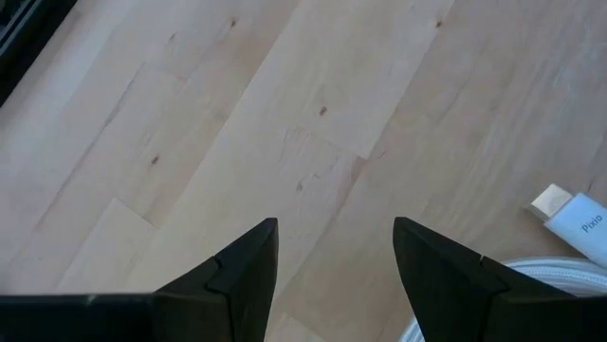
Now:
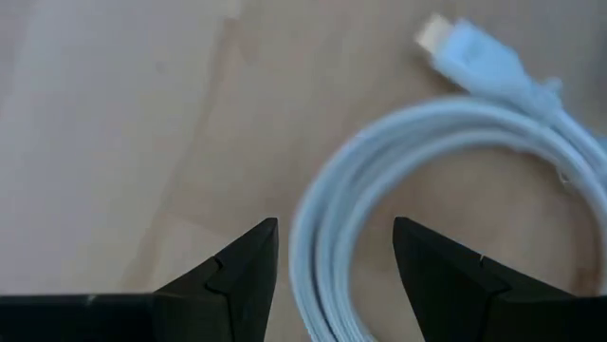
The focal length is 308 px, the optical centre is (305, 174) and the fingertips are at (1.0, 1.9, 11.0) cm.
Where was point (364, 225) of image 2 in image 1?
out of view
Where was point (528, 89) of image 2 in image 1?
out of view
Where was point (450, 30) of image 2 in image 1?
[568, 200]
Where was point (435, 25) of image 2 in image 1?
[551, 192]
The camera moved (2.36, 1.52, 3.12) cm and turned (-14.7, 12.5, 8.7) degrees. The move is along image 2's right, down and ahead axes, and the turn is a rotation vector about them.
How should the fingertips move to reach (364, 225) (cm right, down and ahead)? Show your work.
In image 1: out of view, so can't triangulate
Depth ≈ 13.6 cm
Right of the camera = (x − centre x) × depth / focal length = (364 − 305) × 13.6 / 308 = 2.6 cm
Down from the camera = (y − centre y) × depth / focal length = (225 − 174) × 13.6 / 308 = 2.3 cm
Offset = (right, down, depth) − fingertips = (2.6, 2.3, 13.6) − (1.0, 1.9, 11.0) = (1.6, 0.4, 2.6) cm
Is that point where the fingertips would close? no
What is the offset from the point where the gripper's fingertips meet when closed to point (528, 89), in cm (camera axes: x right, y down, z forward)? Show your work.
In image 1: out of view, so can't triangulate
Depth ≈ 11.9 cm
Right of the camera = (x − centre x) × depth / focal length = (528 − 305) × 11.9 / 308 = 8.6 cm
Down from the camera = (y − centre y) × depth / focal length = (89 − 174) × 11.9 / 308 = -3.3 cm
Offset = (right, down, depth) − fingertips = (8.6, -3.3, 11.9) − (1.0, 1.9, 11.0) = (7.6, -5.2, 0.9) cm
Is that point where the fingertips would close? no
